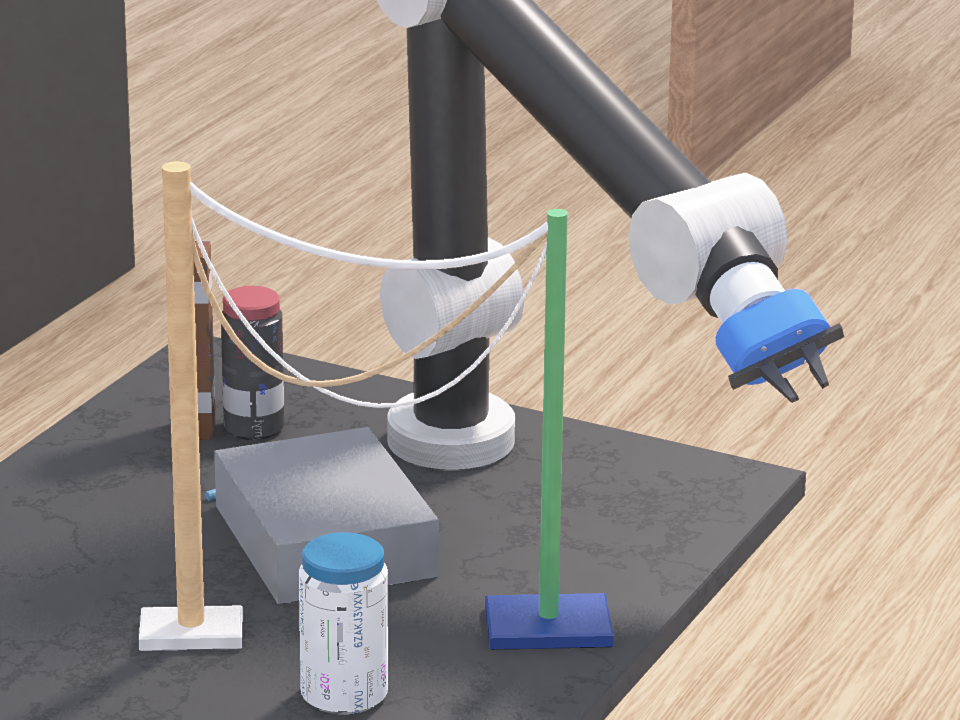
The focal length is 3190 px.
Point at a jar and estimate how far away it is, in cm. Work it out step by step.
Position in the image: (343, 623)
Edges: (300, 623), (387, 623)
Apparent span = 387 − 300 = 87 px
True span ≈ 7.4 cm
Depth = focal length × true span ÷ apparent span = 3190 × 7.4 ÷ 87 = 271.3 cm
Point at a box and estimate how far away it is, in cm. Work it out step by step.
Position in the image: (320, 500)
Edges: (231, 529), (422, 498)
Apparent span = √((422 − 231)² + (529 − 498)²) = 193 px
True span ≈ 19.0 cm
Depth = focal length × true span ÷ apparent span = 3190 × 19.0 ÷ 193 = 314.0 cm
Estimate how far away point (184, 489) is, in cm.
278.4
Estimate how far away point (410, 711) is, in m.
2.746
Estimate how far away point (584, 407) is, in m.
5.299
